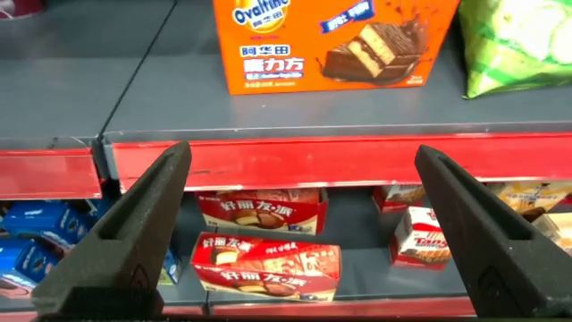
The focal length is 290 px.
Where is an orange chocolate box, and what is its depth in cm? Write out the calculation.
Position in the image: (255, 266)
Edges: (190, 259), (340, 275)
Span in the image = √((340 - 190)² + (275 - 259)²) = 151 px
Real span ≈ 24.7 cm
Depth = focal length × real span / span in the image = 290 × 24.7 / 151 = 47.4 cm
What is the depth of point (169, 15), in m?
0.38
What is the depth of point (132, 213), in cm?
8.4
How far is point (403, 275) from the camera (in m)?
0.57
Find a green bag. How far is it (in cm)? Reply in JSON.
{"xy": [517, 30], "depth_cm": 23.9}
